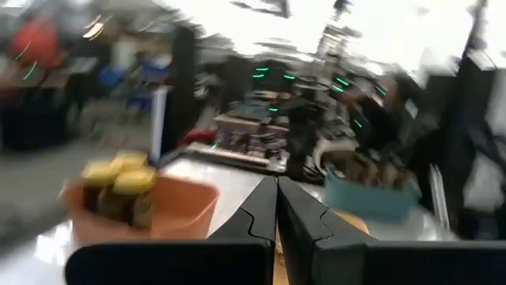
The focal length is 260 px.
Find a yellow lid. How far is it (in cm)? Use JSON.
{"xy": [136, 181], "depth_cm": 34.1}
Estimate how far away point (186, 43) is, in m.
3.020
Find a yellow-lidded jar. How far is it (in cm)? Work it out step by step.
Position in the image: (99, 174)
Edges: (84, 198), (109, 162)
Size in the image = √((109 - 84)² + (198 - 162)²) = 44 px
Physical size ≈ 5.9 cm
Depth = focal length × physical size / size in the image = 260 × 5.9 / 44 = 34.9 cm
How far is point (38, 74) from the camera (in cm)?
294.8
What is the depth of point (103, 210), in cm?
36.0
